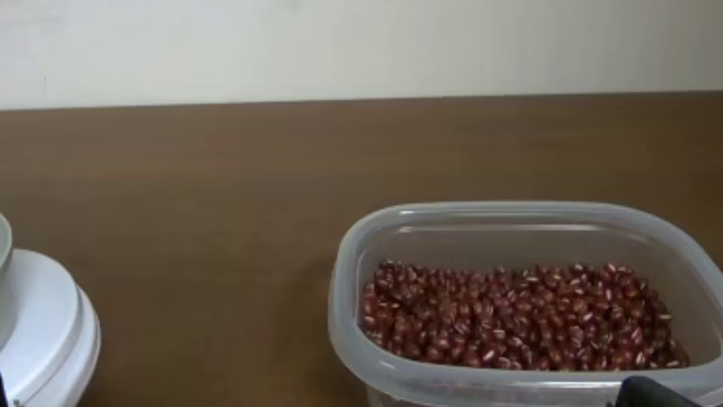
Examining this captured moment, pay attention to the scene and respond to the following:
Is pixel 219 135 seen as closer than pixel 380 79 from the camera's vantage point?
Yes

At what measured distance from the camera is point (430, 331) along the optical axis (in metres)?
0.282

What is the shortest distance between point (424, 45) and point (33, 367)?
1.447 feet

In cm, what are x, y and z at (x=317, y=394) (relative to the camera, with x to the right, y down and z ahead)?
(-2.3, 9.5, 31.3)

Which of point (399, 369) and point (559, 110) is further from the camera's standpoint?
point (559, 110)

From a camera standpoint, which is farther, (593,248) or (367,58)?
(367,58)

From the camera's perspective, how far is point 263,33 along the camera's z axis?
1.934 ft

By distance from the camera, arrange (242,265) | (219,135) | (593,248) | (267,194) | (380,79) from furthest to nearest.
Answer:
(380,79)
(219,135)
(267,194)
(242,265)
(593,248)

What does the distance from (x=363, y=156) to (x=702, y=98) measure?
328 millimetres

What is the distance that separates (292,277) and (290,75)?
0.282 meters

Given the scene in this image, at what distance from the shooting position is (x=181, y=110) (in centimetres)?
61.6

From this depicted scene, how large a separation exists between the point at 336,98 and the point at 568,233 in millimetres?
354

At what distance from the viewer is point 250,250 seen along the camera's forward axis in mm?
416

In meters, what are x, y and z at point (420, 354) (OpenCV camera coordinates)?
(0.025, 0.064, 0.271)

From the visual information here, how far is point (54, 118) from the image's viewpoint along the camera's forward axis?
61.3 cm

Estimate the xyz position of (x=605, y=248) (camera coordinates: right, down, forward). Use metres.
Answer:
(0.118, 0.022, 0.315)

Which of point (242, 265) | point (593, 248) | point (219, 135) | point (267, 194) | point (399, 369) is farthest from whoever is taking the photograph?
point (219, 135)

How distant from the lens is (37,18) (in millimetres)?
583

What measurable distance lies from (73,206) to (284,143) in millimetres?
183

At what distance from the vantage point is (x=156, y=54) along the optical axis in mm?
602

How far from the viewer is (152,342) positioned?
0.345 m

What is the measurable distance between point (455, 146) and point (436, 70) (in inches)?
4.28

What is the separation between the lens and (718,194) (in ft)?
1.512
